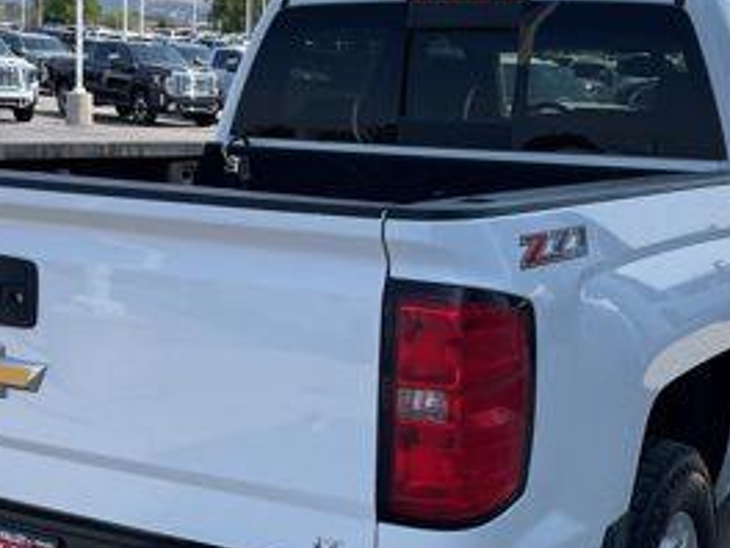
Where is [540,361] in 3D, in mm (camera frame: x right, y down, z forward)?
(320, 159, 2620)

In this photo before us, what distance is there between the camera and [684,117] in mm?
4360

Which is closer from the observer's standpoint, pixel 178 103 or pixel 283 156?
pixel 283 156

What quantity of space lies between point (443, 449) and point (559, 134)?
2.17 meters

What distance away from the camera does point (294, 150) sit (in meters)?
4.88

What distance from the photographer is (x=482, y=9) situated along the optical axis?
180 inches

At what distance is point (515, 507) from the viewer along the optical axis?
264 centimetres

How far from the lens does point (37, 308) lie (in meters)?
2.84

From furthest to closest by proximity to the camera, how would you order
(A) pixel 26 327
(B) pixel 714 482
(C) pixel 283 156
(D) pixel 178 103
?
(D) pixel 178 103 → (C) pixel 283 156 → (B) pixel 714 482 → (A) pixel 26 327

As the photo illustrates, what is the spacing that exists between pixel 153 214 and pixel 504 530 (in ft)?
2.86

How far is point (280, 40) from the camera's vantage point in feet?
16.2

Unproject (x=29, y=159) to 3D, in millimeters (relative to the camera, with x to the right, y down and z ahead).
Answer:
(-1075, -366, 4645)

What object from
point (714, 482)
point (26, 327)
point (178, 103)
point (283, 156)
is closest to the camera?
point (26, 327)

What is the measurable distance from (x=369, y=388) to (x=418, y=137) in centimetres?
224

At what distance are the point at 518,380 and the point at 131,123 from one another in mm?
30353

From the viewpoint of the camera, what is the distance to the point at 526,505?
2.67 meters

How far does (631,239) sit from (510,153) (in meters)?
1.43

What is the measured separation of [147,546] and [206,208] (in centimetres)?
69

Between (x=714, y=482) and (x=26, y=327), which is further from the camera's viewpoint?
(x=714, y=482)

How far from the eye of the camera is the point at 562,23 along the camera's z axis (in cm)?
449

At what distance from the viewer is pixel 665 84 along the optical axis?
4388 mm

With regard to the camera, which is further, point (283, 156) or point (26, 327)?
point (283, 156)

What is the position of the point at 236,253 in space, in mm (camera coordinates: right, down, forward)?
(-234, -37, 2632)
